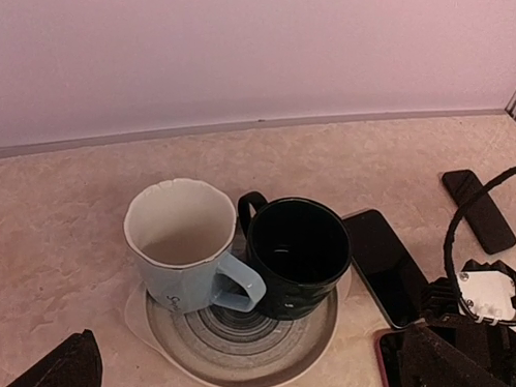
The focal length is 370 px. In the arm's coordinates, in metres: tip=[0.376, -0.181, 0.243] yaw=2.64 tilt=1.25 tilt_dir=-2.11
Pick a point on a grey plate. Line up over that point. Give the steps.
Grey plate: at (222, 346)
Spot straight below the gripper: below the picture
Offset right in the picture ~ 0.002 m
Offset up in the picture ~ 0.077 m
Picture right, in the arm's axes = (cos(yaw), sin(yaw)) = (cos(2.64), sin(2.64)) = (-0.877, 0.481)
Picture up, in the arm's axes = (-sin(yaw), cos(yaw)) = (-0.481, -0.877)
Move = offset right * picture right + offset up * picture up = 0.002 * (-0.877, 0.481) + 0.077 * (-0.481, -0.877) = (-0.039, -0.067) m
New position = tip + move = (0.376, -0.181) + (-0.039, -0.067) = (0.337, -0.248) m
Distance to move = sqrt((-0.039)**2 + (-0.067)**2) = 0.078 m
Lined up before moving (within 0.02 m)? 0.078 >= 0.02, so no
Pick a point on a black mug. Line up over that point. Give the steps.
Black mug: at (296, 255)
Spot straight below the gripper: below the picture
Offset right in the picture ~ 0.071 m
Offset up in the picture ~ 0.163 m
Picture right, in the arm's axes = (cos(yaw), sin(yaw)) = (cos(2.64), sin(2.64)) = (-0.877, 0.481)
Picture up, in the arm's axes = (-sin(yaw), cos(yaw)) = (-0.481, -0.877)
Move = offset right * picture right + offset up * picture up = 0.071 * (-0.877, 0.481) + 0.163 * (-0.481, -0.877) = (-0.141, -0.109) m
New position = tip + move = (0.376, -0.181) + (-0.141, -0.109) = (0.235, -0.290) m
Distance to move = sqrt((-0.141)**2 + (-0.109)**2) = 0.178 m
Lined up before moving (within 0.02 m)? 0.178 >= 0.02, so no
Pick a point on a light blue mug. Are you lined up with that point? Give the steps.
Light blue mug: at (183, 247)
Spot straight below the gripper: below the picture
Offset right in the picture ~ -0.037 m
Offset up in the picture ~ 0.151 m
Picture right, in the arm's axes = (cos(yaw), sin(yaw)) = (cos(2.64), sin(2.64)) = (-0.877, 0.481)
Picture up, in the arm's axes = (-sin(yaw), cos(yaw)) = (-0.481, -0.877)
Move = offset right * picture right + offset up * picture up = -0.037 * (-0.877, 0.481) + 0.151 * (-0.481, -0.877) = (-0.040, -0.150) m
New position = tip + move = (0.376, -0.181) + (-0.040, -0.150) = (0.336, -0.331) m
Distance to move = sqrt((-0.040)**2 + (-0.150)**2) = 0.155 m
Lined up (within 0.02 m)? 0.155 >= 0.02, so no
